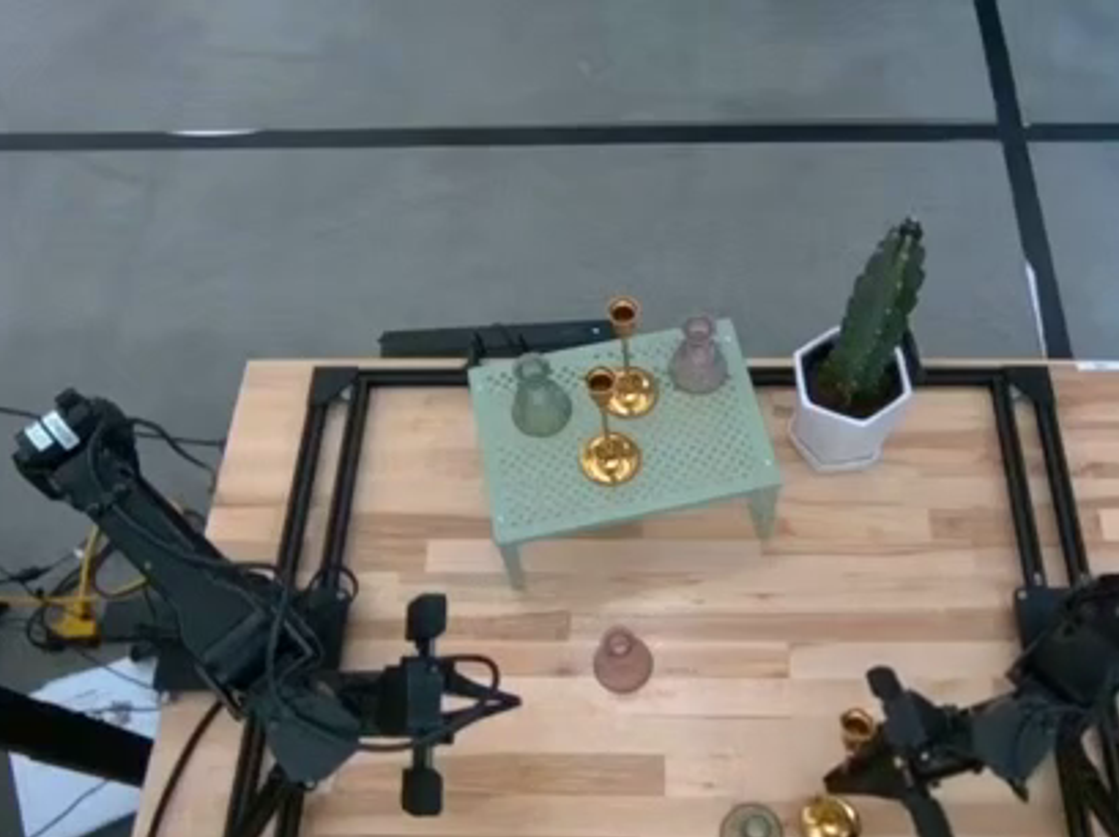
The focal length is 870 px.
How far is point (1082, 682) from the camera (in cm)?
77.8
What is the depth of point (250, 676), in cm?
61.9
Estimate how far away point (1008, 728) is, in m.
0.727
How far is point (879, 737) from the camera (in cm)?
83.7
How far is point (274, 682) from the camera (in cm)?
62.3
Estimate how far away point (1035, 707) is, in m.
0.726
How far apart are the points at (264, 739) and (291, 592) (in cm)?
34.4
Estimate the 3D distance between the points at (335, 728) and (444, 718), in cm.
8.6
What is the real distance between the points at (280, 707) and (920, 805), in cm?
54.1
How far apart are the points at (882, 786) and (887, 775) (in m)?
0.037
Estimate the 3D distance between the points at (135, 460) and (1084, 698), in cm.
89.0
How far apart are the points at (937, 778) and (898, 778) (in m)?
0.035
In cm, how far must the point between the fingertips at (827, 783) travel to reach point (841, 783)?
1.8
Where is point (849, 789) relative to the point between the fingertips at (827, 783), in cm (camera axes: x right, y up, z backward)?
1.9, -0.2, 1.0
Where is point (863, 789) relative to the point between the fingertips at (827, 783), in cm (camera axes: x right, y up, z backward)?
3.1, 0.0, 1.6
